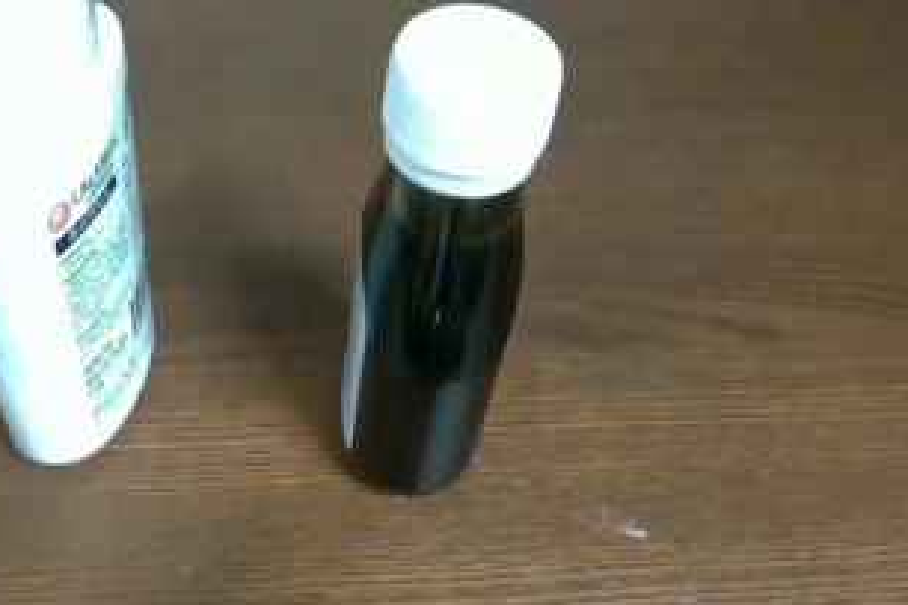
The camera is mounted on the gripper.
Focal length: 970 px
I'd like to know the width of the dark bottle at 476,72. Close to 3.2 cm.
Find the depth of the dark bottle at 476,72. 16.3 cm from the camera.
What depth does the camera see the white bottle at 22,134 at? That's 16.8 cm.
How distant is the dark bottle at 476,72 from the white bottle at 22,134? 7.9 cm or so.
